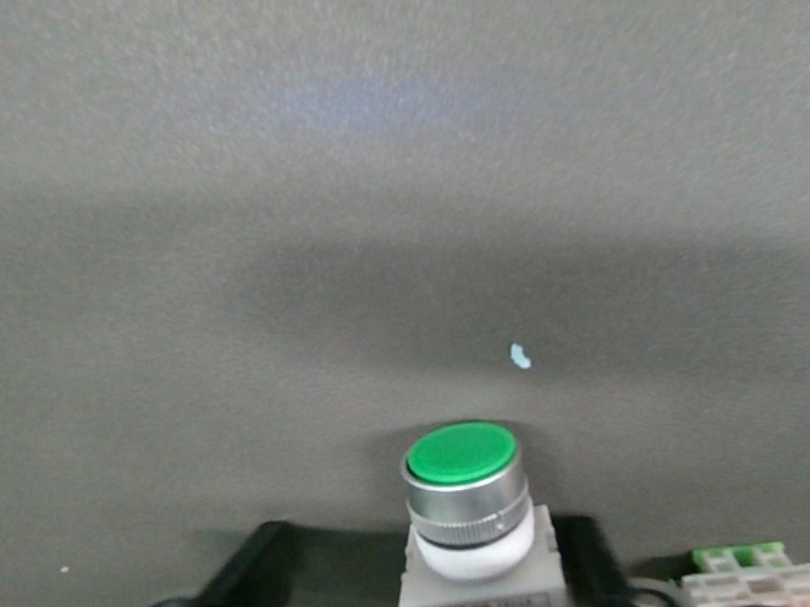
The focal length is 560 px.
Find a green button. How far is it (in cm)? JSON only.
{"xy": [463, 453], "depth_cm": 12.4}
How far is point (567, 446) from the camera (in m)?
0.141
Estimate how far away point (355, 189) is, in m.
0.119
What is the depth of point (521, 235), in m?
0.123
